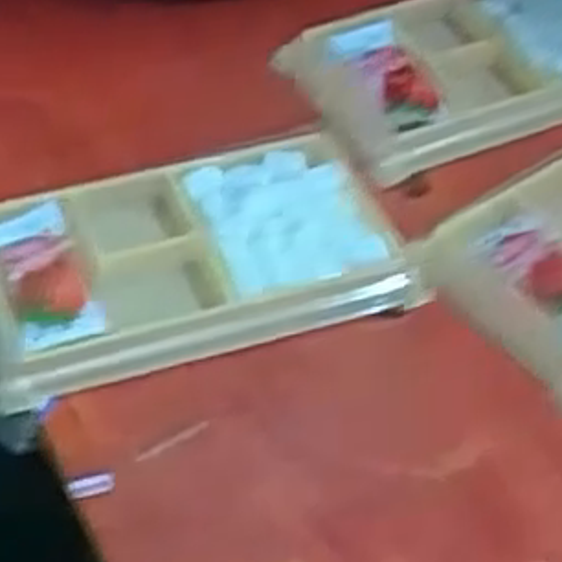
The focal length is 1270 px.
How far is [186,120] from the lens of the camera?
0.465 metres

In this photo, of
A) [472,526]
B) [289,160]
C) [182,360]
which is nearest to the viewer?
[472,526]

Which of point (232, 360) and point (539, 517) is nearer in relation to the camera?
point (539, 517)

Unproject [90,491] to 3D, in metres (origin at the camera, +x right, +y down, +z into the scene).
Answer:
(-0.053, 0.059, 0.351)

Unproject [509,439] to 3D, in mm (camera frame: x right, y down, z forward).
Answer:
(66, 46, 368)

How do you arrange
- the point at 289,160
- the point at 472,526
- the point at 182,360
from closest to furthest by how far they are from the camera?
1. the point at 472,526
2. the point at 182,360
3. the point at 289,160

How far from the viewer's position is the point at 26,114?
452mm

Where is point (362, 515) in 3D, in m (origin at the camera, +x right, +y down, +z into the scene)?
(0.023, 0.065, 0.348)

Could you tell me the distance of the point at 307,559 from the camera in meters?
0.337

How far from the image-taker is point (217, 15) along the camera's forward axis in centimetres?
50.4

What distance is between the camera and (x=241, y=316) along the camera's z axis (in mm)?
385

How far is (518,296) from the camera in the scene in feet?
1.307

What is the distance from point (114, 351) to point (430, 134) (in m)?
0.150

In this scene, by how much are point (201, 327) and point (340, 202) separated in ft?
0.227

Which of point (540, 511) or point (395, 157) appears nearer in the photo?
point (540, 511)

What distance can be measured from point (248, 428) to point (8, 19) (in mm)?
203

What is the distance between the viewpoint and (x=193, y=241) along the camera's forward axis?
0.407m

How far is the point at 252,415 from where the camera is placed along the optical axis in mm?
372

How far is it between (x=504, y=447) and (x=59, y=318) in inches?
5.39

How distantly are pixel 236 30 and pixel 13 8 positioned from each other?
8.5 cm

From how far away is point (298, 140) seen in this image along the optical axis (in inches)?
17.23

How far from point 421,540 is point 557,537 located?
39 mm
